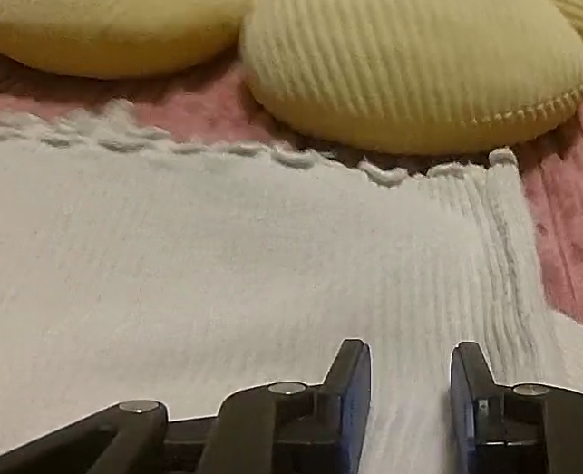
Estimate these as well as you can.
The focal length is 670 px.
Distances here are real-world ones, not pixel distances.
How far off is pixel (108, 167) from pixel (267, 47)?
95 millimetres.
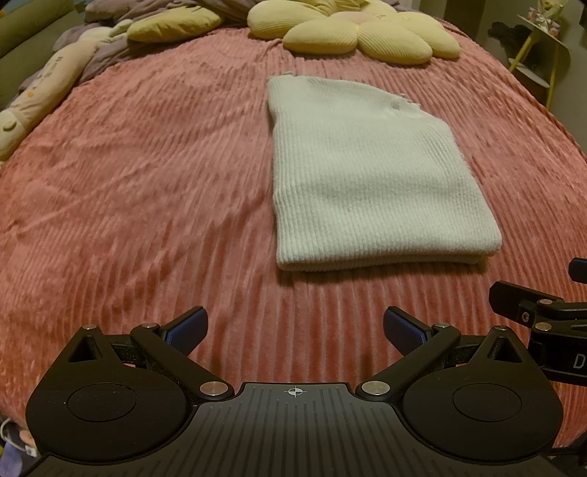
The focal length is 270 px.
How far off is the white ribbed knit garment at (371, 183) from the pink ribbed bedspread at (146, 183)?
254 millimetres.
